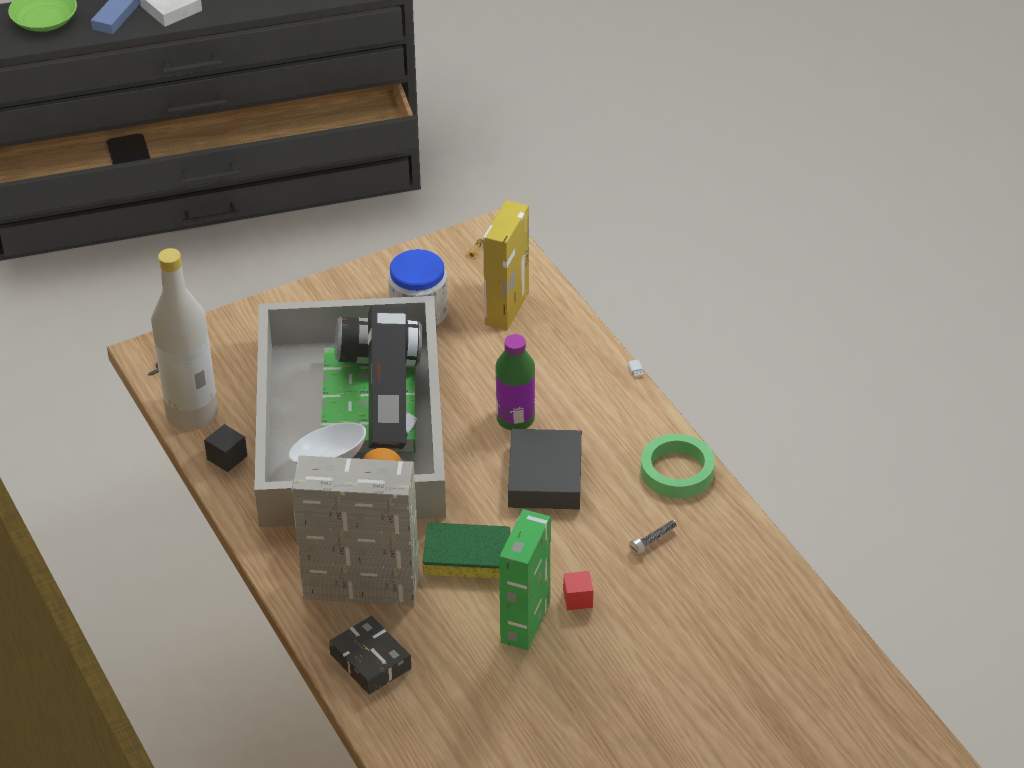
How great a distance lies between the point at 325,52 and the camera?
14.505 ft

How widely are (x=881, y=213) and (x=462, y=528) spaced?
5.861 feet

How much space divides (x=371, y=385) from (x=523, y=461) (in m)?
0.24

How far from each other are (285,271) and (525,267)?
1144mm

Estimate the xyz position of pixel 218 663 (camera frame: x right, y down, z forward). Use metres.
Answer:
(-0.487, 0.464, 3.822)

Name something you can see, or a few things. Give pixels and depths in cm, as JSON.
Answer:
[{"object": "bottle", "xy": [515, 385], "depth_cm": 326.5}, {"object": "box", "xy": [356, 529], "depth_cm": 299.3}]

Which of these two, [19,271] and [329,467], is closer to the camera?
[329,467]

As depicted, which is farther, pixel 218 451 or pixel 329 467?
pixel 218 451

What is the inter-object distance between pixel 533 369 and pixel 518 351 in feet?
0.15

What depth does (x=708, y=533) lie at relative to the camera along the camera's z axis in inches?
125.25

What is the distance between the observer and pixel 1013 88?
4947 mm

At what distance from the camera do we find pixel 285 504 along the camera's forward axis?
3167 millimetres

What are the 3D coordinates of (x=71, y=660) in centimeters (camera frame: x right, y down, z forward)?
(-45.5, 28.6, 238.0)

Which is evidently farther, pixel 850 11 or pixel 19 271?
pixel 850 11

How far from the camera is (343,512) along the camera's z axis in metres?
2.97

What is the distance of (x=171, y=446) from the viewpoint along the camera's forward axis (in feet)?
10.86

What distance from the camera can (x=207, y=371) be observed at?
3.28 metres

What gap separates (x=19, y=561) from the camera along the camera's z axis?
2482 mm
